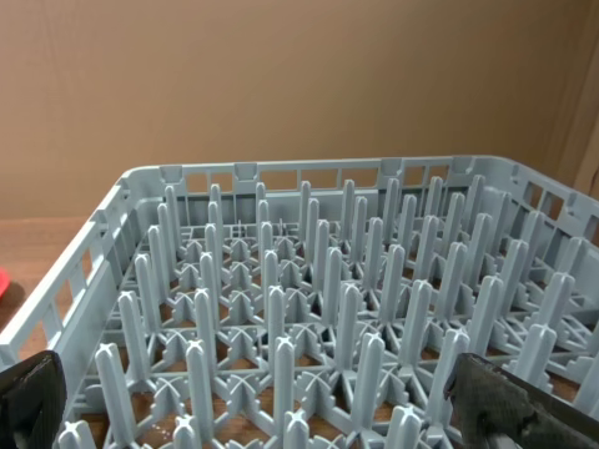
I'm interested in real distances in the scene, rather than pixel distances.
The distance separating the spot at [137, 211] and the spot at [30, 327] is roughly 10 in.
Out of the spot at [447, 364] and the spot at [310, 139], the one further from the camera is the spot at [310, 139].
Of the spot at [492, 246] and the spot at [469, 424], the one nearer the lens is the spot at [469, 424].
Relative to the camera, the spot at [137, 211] sits at a depth of 19 in.
When the spot at [30, 327] and the spot at [63, 263] are compared by camera distance, the farther is the spot at [63, 263].
The spot at [492, 246] and the spot at [310, 139] are 11 in apart.
